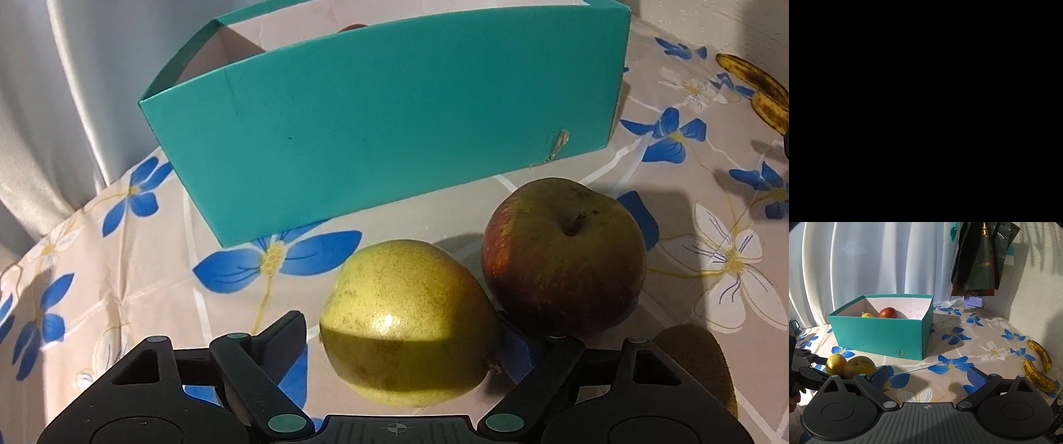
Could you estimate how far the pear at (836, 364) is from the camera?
It's 8.4 inches away.

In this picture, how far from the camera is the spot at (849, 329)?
Somewhere near 11.5 inches.

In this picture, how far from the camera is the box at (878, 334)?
About 11.1 inches.

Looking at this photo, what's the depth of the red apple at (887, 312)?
16.5 inches, roughly.

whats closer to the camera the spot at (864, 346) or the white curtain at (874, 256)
The spot at (864, 346) is in front.

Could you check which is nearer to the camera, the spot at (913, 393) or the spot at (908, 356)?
Should be the spot at (913, 393).

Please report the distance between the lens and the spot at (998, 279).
About 13.6 inches.

